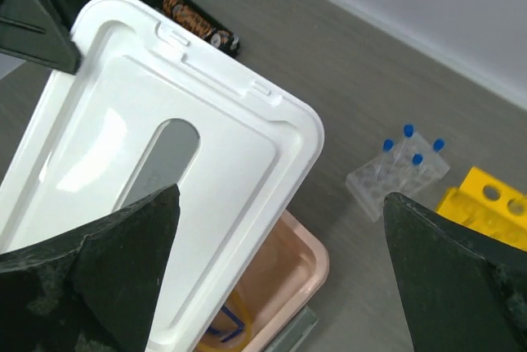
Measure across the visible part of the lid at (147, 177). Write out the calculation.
Actual size ≈ 21.4 cm
Endpoints: (31, 121), (266, 234)
Size in pixels = √((266 − 31)² + (234 − 121)²) = 261 px
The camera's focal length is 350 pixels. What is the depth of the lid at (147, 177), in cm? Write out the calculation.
Distance = focal length × actual size / size in pixels = 350 × 21.4 / 261 = 28.7 cm
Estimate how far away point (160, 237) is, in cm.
12.9
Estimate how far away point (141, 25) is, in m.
0.264
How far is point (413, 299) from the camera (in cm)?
11.5
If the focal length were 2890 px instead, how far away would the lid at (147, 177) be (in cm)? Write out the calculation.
Distance = focal length × actual size / size in pixels = 2890 × 21.4 / 261 = 237.0 cm
